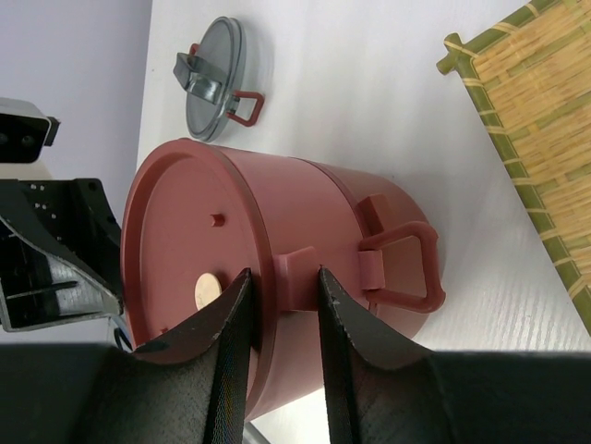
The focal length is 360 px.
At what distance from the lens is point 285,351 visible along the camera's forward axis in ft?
0.47

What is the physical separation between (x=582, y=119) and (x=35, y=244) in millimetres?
325

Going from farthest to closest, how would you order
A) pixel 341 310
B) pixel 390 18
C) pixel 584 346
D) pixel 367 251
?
pixel 390 18, pixel 584 346, pixel 367 251, pixel 341 310

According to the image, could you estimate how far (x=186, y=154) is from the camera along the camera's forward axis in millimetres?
181

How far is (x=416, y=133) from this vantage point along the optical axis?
266 millimetres

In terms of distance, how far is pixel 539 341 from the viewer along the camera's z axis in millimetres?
211

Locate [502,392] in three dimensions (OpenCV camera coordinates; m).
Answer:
(0.018, 0.015, 0.032)

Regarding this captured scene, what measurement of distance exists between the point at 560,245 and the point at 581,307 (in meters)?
0.03

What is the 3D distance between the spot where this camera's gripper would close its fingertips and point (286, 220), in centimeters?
2.2

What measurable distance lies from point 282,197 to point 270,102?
258 mm

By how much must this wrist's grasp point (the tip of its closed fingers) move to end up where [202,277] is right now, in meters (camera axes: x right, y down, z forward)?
(-0.043, 0.006, 0.033)

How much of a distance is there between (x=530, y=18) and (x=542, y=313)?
168mm

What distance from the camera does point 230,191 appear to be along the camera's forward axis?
14.8 cm

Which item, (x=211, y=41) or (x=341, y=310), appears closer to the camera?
(x=341, y=310)

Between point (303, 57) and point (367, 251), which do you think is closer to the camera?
point (367, 251)

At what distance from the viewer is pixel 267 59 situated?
1.282ft

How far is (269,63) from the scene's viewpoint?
38.8 cm

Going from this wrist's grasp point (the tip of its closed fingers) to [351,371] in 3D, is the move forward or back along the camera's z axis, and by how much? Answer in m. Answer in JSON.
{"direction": "back", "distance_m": 0.084}

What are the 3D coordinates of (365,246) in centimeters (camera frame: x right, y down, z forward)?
(3.3, 1.0, 17.3)

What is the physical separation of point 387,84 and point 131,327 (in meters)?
0.26

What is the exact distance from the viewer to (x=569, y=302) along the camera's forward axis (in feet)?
0.66

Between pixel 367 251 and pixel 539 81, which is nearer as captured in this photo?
pixel 367 251

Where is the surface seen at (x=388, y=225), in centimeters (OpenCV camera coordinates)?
(4.7, 0.0, 18.2)

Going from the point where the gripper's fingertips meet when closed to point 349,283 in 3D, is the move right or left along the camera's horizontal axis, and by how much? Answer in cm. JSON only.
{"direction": "right", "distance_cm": 2.9}

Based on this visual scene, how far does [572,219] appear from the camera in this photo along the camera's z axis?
194 millimetres

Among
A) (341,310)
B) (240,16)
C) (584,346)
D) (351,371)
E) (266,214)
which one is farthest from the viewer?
(240,16)

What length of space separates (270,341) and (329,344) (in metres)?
0.04
